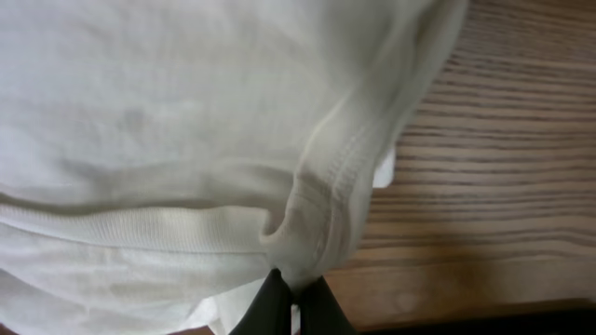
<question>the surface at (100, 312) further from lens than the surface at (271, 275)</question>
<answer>Yes</answer>
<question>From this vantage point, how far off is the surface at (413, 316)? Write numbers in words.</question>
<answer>Twenty-six centimetres</answer>
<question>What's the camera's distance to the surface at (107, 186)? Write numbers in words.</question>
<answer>Fourteen centimetres</answer>
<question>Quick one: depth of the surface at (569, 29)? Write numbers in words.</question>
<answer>Fourteen centimetres</answer>
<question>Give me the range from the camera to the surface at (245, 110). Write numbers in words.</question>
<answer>Fourteen centimetres</answer>
